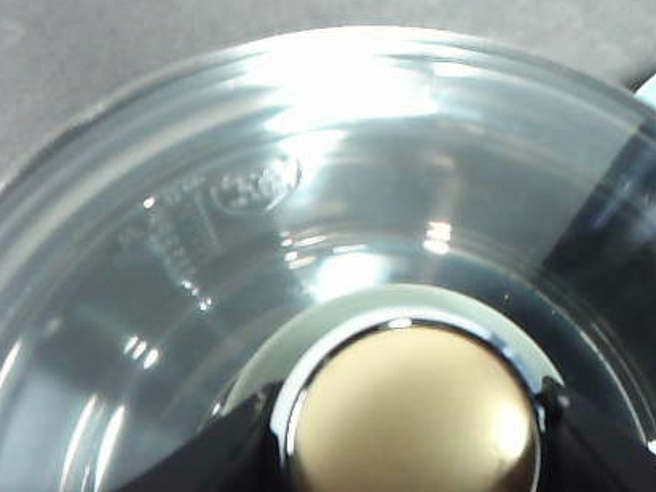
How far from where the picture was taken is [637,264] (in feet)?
0.654

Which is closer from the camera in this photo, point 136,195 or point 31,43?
point 136,195

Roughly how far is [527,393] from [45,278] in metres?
0.136

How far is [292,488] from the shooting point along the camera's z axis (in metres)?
0.108

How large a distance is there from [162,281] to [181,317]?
0.044ft

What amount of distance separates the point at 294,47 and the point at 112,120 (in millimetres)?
52

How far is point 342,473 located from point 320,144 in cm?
12.3

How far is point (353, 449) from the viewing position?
0.351ft

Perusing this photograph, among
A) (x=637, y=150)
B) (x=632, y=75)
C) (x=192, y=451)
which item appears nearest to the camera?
(x=192, y=451)

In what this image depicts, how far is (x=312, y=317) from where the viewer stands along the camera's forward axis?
0.460 feet

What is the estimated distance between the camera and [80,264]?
0.201 metres

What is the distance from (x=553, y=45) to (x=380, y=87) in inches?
7.75

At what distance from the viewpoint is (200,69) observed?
202 mm

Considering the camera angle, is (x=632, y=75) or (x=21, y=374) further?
(x=632, y=75)

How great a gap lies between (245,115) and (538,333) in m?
0.106

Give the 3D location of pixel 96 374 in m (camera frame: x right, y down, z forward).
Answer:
(-0.064, 0.036, 0.213)

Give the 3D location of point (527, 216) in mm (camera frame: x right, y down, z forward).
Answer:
(60, -9, 213)

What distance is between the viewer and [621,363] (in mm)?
205

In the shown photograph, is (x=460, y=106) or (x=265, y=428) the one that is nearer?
(x=265, y=428)

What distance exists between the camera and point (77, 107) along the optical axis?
1.177 feet

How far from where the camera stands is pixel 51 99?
36.1 centimetres

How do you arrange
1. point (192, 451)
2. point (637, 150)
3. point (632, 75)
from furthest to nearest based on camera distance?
point (632, 75) → point (637, 150) → point (192, 451)

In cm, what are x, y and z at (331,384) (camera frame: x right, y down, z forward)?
(0.0, 2.1, 11.0)
